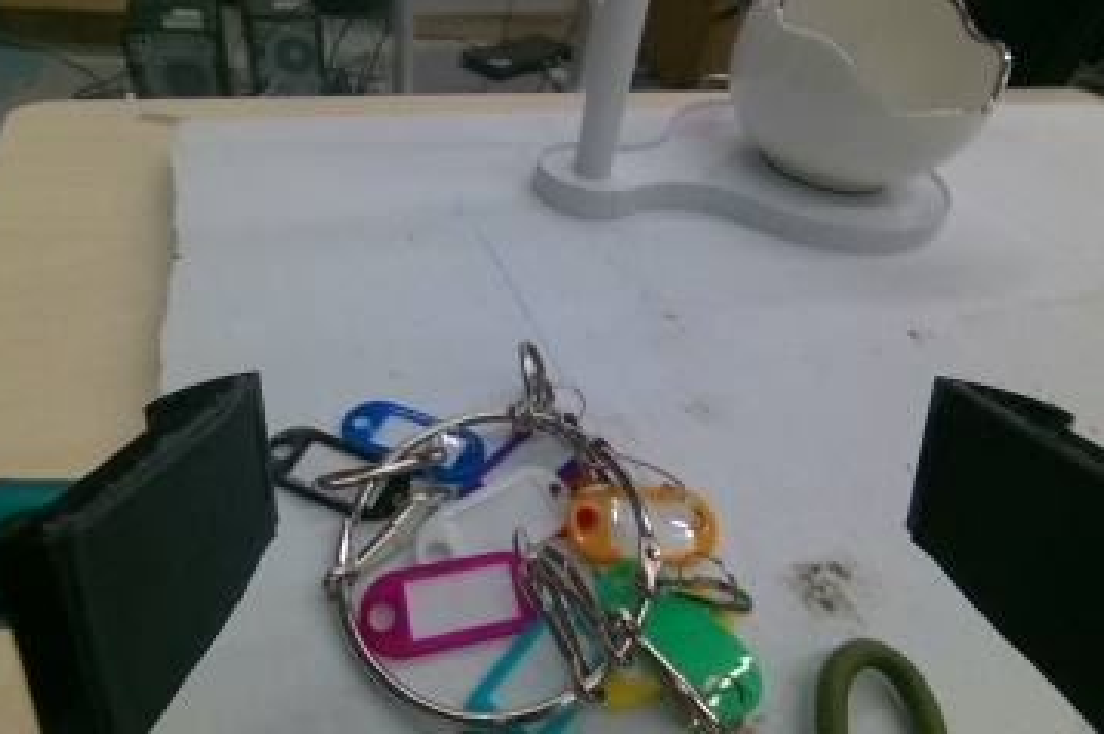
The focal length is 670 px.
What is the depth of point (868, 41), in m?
0.39
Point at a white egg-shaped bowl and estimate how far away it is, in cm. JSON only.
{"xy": [902, 84], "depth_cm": 38.5}
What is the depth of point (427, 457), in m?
0.20
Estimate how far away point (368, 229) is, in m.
0.31
